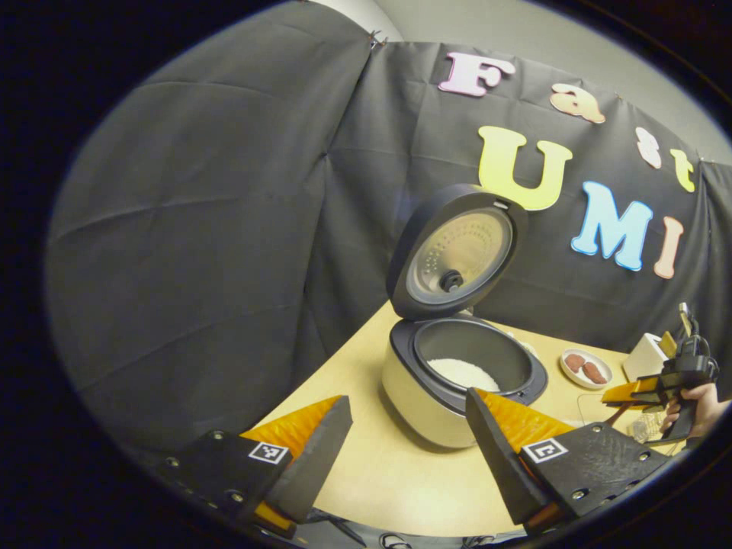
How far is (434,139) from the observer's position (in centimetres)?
72.4

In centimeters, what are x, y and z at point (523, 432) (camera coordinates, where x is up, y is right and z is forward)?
(-7.9, 6.4, 6.7)

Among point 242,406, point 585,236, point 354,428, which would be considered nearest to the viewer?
point 354,428

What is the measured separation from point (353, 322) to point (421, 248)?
761 millimetres

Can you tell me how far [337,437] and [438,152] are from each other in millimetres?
898

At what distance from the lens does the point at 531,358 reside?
12.91 inches

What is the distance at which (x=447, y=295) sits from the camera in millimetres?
432

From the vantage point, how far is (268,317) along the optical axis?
795 mm

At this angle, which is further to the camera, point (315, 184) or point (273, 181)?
point (315, 184)

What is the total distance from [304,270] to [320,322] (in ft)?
1.012

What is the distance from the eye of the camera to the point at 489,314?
0.814 meters

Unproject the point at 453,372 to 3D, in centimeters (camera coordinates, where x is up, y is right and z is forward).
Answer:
(-22.0, 16.5, 42.0)

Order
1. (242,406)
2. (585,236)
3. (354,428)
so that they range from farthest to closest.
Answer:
(242,406) > (585,236) > (354,428)

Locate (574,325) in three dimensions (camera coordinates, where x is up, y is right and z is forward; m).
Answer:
(-0.226, 0.806, 0.676)

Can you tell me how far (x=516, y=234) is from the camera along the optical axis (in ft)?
1.192

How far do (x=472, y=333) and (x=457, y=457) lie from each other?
28.1cm

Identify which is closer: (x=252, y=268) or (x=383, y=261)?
(x=252, y=268)

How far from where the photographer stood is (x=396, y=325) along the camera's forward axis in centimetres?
42.0

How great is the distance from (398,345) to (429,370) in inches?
3.01

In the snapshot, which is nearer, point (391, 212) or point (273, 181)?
point (273, 181)

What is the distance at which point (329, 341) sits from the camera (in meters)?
1.097

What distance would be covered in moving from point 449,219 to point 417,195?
551 millimetres

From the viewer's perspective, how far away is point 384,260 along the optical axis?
36.04 inches
